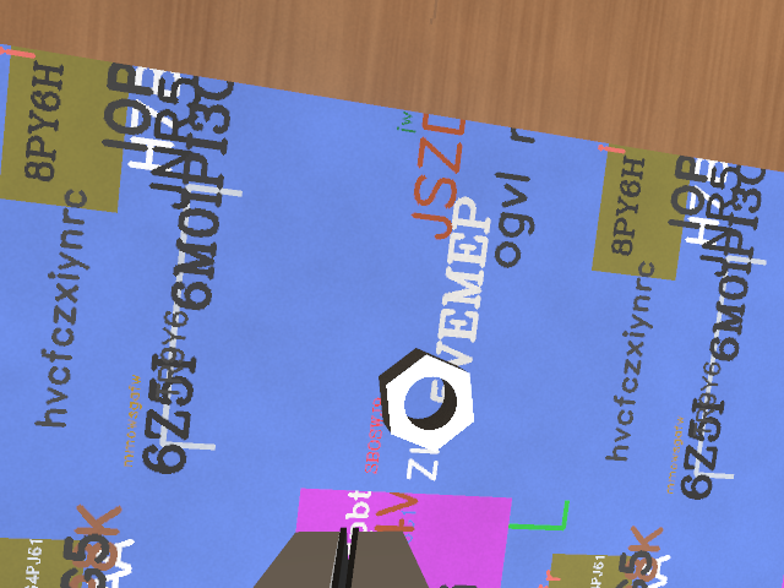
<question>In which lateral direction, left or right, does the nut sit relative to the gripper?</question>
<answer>right</answer>
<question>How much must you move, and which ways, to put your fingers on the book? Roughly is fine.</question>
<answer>left by 1 cm, up by 2 cm, forward by 7 cm</answer>
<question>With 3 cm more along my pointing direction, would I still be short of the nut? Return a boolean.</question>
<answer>true</answer>
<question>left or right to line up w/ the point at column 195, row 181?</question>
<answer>left</answer>
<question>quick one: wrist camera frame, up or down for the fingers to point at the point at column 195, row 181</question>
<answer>up</answer>
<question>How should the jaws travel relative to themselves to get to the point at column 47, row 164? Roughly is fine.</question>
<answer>left by 7 cm, up by 5 cm, forward by 6 cm</answer>
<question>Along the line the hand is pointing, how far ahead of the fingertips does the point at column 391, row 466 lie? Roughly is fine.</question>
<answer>approx. 6 cm</answer>
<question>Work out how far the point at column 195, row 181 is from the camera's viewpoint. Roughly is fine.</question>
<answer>approx. 15 cm</answer>
